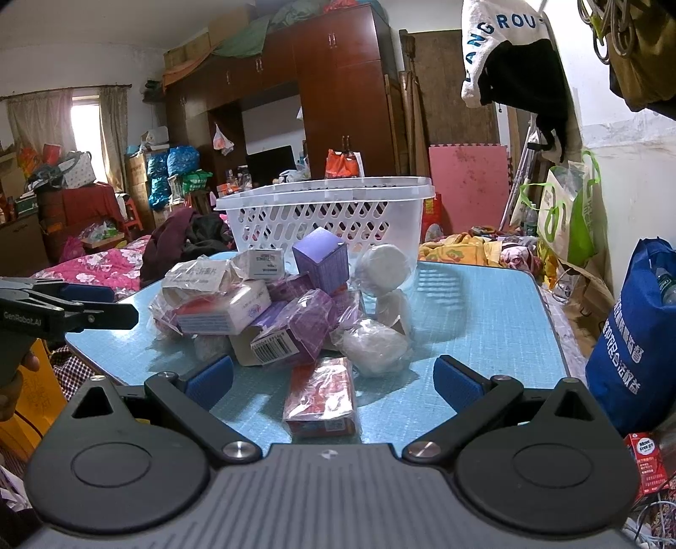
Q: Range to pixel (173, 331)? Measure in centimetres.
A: approx. 30.0 cm
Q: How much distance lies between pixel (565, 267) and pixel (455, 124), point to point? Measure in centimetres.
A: approx. 222.3 cm
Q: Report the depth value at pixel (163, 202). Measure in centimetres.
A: approx. 302.7 cm
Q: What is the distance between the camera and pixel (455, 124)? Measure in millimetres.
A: approx. 2419 mm
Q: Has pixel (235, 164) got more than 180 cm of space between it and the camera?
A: yep
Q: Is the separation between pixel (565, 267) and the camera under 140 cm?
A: yep
